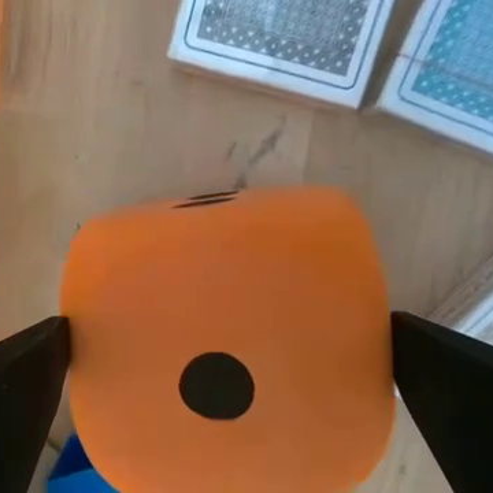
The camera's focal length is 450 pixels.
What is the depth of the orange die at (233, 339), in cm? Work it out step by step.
True size ~ 7.3 cm
Opposite edges: (71, 339), (390, 339)
Size in pixels = 390 - 71 = 319 px
Distance from the camera = focal length * true size / size in pixels = 450 * 7.3 / 319 = 10.3 cm
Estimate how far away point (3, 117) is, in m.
0.174
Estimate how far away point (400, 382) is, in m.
0.099
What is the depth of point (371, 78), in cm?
15.4
